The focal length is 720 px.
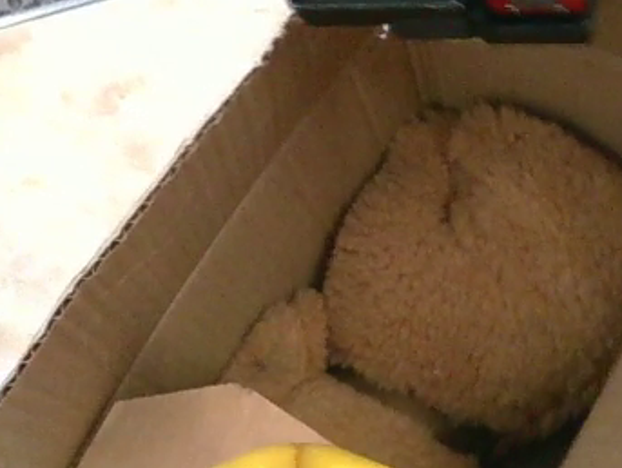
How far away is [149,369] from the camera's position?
23.7cm

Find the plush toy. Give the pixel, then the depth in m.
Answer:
(512, 278), 0.274 m

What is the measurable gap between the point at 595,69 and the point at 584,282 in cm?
7.8

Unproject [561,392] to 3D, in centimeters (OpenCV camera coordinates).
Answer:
(9.4, 6.0, 27.2)

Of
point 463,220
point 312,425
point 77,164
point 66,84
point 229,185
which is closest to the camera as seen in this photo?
point 229,185

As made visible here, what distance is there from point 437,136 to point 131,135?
289 millimetres

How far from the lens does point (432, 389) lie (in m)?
0.277

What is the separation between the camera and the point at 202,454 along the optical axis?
208mm

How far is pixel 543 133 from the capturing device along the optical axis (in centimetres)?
28.6

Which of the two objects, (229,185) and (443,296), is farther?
(443,296)

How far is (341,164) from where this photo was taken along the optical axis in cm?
29.6

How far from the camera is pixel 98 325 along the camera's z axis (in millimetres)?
204

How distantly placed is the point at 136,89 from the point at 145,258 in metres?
0.377

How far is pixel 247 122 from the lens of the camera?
0.231 meters

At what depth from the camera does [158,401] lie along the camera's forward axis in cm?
22.0

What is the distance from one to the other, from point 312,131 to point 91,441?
0.134 meters

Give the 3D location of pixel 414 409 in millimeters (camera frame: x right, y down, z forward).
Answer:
(40, 68, 281)

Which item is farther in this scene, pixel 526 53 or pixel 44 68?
pixel 44 68
